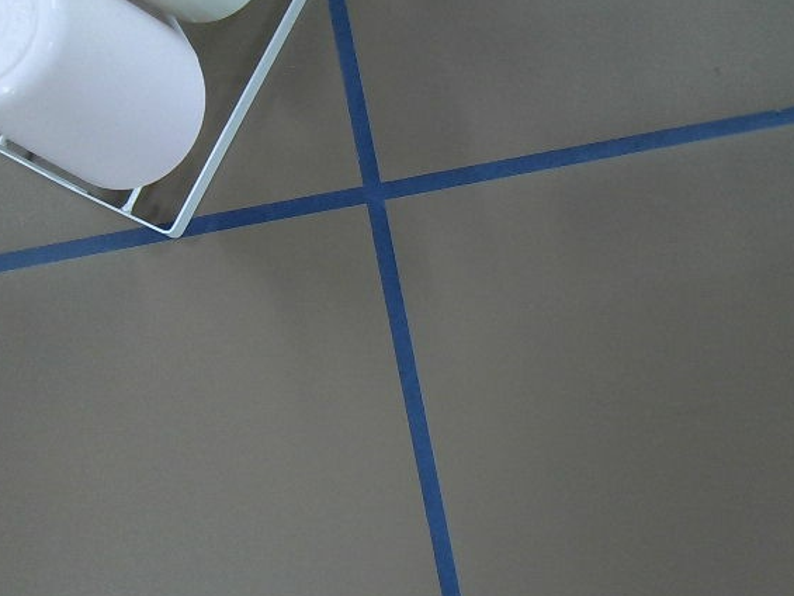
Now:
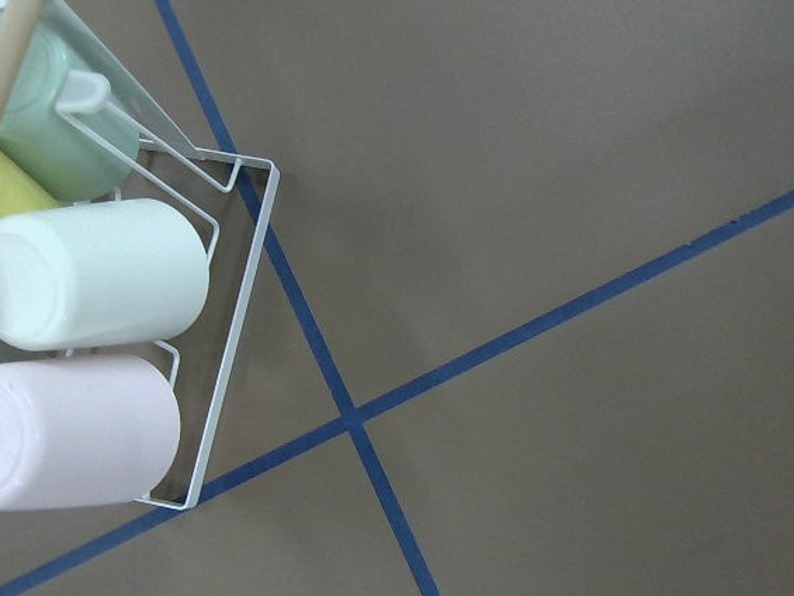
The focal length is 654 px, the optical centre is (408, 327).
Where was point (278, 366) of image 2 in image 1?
[307, 113]
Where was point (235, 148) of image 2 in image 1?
out of view
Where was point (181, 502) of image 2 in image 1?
[165, 228]
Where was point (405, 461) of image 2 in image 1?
[419, 252]
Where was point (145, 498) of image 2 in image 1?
[126, 211]
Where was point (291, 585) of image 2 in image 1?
[266, 345]
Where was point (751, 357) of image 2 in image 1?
out of view
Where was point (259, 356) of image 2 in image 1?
[288, 95]
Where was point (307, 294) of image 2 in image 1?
[358, 42]
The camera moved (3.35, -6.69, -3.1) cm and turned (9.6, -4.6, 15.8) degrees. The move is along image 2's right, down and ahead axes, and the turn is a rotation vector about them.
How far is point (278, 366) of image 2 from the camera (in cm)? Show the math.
Match in image 1: (307, 113)
Lens distortion: small
With the camera's turn undone = (307, 113) rotated by (-9.6, 4.6, -15.8) degrees = (325, 256)
Parallax in y = 256 - 366 = -110 px
Pixels from centre = 256 - 327 = -71 px
Depth = (focal length · move down - pixels from centre · move ahead) / parallax = (654 · (-6.69) - (-71) · (-3.1)) / (-110) = (-4375.26 - 220.1) / (-110) = -4595.36 / (-110) = 41.8 cm
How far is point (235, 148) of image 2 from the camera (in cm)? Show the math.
Match in image 1: out of view, so can't triangulate
Depth ≈ 45.0 cm
